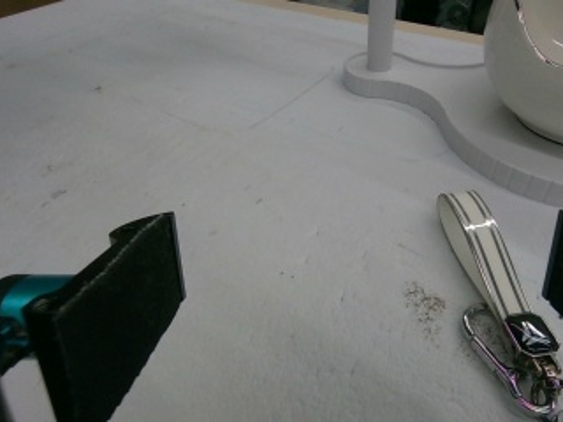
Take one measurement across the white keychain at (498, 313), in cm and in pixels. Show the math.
Physical size ≈ 2.7 cm
Opposite edges: (465, 331), (524, 300)
Size in pixels = √((524 - 465)² + (331 - 300)²) = 67 px
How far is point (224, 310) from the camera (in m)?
0.17
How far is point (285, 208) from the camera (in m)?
0.21
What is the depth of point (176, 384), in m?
0.15
